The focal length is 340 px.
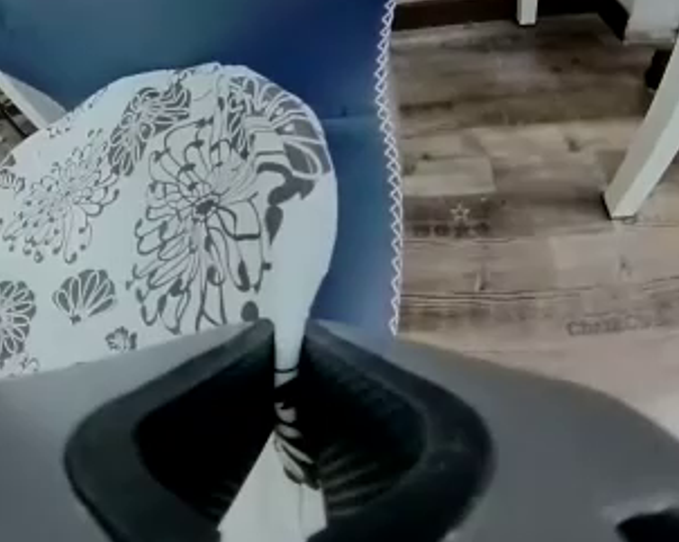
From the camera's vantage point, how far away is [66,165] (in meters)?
0.191

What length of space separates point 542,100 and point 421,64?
474 millimetres

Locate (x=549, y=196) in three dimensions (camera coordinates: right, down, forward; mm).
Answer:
(625, -182, 935)

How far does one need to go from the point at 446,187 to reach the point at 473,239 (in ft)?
0.593

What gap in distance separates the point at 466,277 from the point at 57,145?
0.909 m

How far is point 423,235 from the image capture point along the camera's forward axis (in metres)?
0.967

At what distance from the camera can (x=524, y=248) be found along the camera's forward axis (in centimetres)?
90.8

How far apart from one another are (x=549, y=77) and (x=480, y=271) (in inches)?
31.04

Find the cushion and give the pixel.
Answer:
(136, 228)

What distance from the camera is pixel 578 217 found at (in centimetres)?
90.4

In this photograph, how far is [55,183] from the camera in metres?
0.187

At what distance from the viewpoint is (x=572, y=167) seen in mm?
939

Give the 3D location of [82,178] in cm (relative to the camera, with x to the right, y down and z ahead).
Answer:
(-17.1, -5.1, 18.2)

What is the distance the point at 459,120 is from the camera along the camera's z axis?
107.3cm

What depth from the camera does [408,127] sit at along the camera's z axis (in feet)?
3.555
